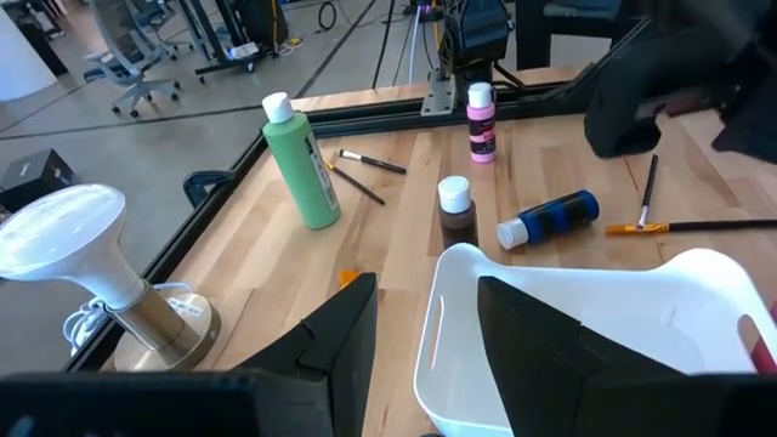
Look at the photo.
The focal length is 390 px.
Determine the physical width of the green bottle. Report lengths in cm.
4.9 cm

Which of these is closer to the viewer: the white tray or the green bottle?
The white tray

The green bottle: how long in cm?
16.6 cm

